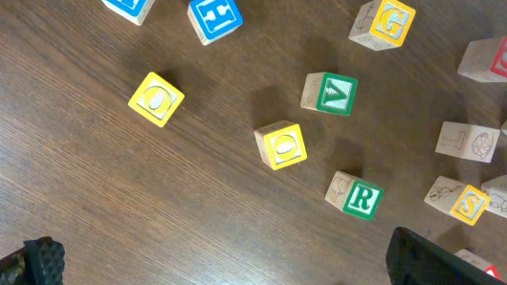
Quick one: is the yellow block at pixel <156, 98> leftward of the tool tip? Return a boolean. true
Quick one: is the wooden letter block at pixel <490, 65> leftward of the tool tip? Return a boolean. false
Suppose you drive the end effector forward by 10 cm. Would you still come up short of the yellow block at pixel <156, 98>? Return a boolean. true
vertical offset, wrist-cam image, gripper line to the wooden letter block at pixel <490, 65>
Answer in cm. 1.7 up
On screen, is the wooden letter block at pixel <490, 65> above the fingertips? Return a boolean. true
